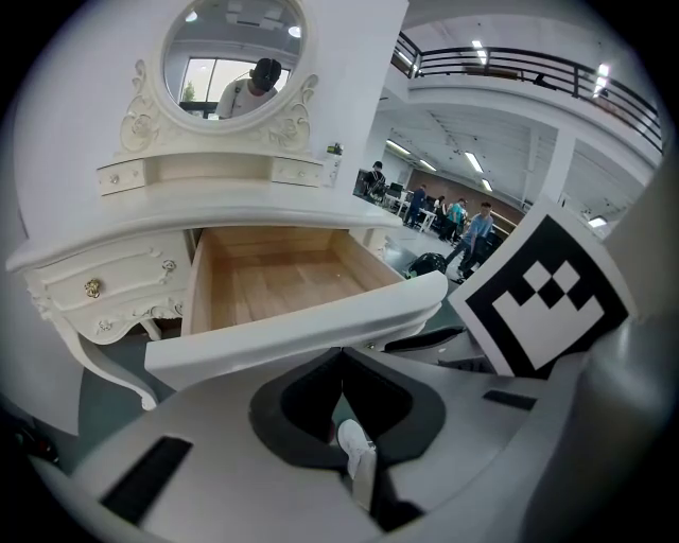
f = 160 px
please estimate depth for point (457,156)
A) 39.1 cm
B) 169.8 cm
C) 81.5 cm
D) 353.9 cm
D)

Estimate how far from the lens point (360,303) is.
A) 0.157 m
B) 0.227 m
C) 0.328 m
A)

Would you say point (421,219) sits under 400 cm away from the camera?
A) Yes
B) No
B)

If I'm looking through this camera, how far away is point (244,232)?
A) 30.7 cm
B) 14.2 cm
A)

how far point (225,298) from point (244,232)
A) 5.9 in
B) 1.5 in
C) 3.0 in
A)

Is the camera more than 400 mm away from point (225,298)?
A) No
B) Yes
A)

